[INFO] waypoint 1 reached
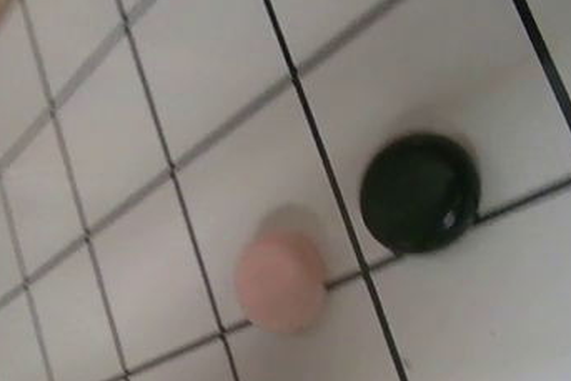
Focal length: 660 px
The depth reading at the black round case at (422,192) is 25.1 centimeters.
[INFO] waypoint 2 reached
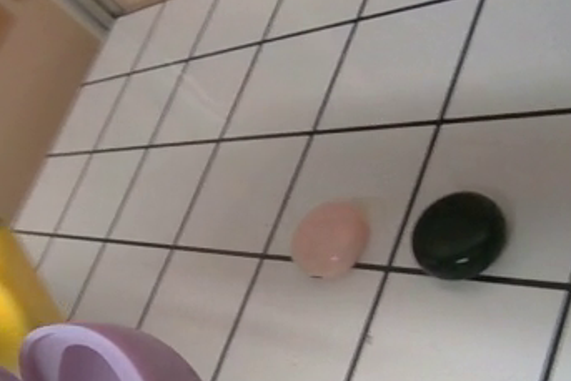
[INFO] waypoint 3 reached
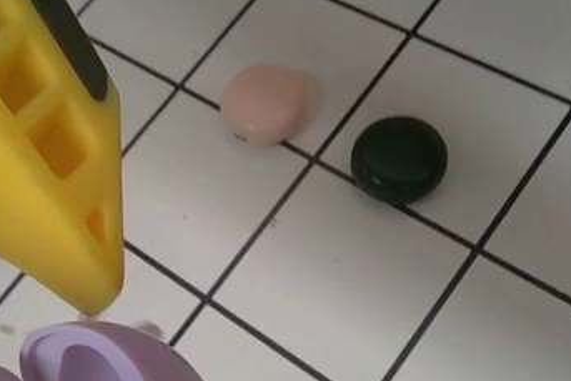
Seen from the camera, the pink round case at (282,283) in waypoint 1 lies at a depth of 30.8 centimeters.
